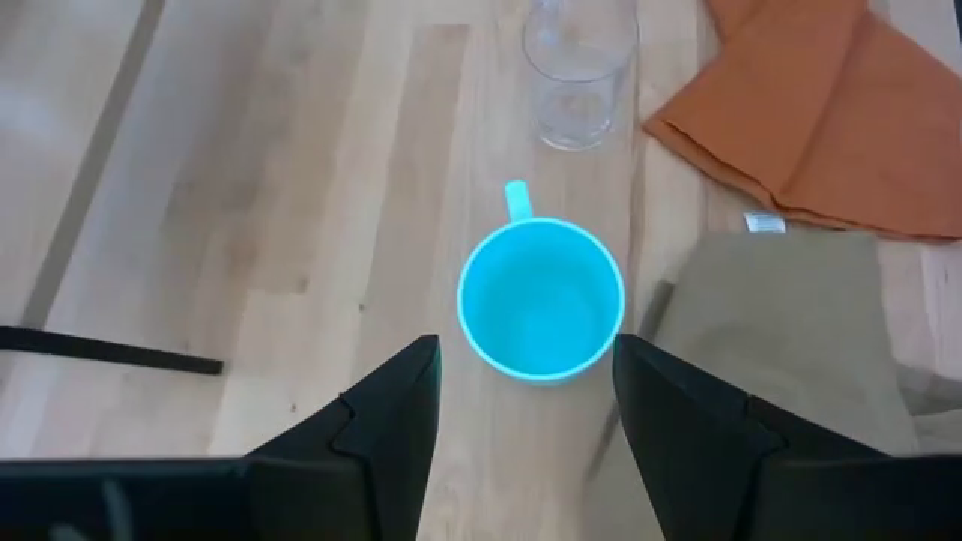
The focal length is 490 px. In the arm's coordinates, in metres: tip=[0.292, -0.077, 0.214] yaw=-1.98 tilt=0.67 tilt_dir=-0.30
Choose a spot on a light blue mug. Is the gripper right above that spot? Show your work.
Light blue mug: pixel (543, 286)
Going straight down, the gripper lands at: (530, 411)
Error right in the picture ≈ 0.012 m
Error up in the picture ≈ 0.081 m
Picture right, in the arm's axes = (cos(yaw), sin(yaw)) = (cos(-1.98), sin(-1.98)) = (-0.398, -0.917)
Picture up, in the arm's axes = (-sin(yaw), cos(yaw)) = (0.917, -0.398)
Move = error right * picture right + error up * picture up = 0.012 * (-0.398, -0.917) + 0.081 * (0.917, -0.398) = (0.070, -0.043) m
Target = tip + move = (0.292, -0.077) + (0.070, -0.043) = (0.362, -0.120) m
Length of the move = sqrt(0.070^2 + (-0.043)^2) = 0.082 m
Lined up (within 0.02 m)? 0.082 >= 0.02, so no
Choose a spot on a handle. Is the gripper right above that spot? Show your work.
Handle: pixel (516, 188)
Going straight down, the gripper lands at: (530, 411)
Error right in the picture ≈ -0.004 m
Error up in the picture ≈ 0.120 m
Picture right, in the arm's axes = (cos(yaw), sin(yaw)) = (cos(-1.98), sin(-1.98)) = (-0.398, -0.917)
Picture up, in the arm's axes = (-sin(yaw), cos(yaw)) = (0.917, -0.398)
Move = error right * picture right + error up * picture up = -0.004 * (-0.398, -0.917) + 0.120 * (0.917, -0.398) = (0.112, -0.044) m
Target = tip + move = (0.292, -0.077) + (0.112, -0.044) = (0.404, -0.121) m
Length of the move = sqrt(0.112^2 + (-0.044)^2) = 0.120 m
Lined up (within 0.02 m)? 0.120 >= 0.02, so no
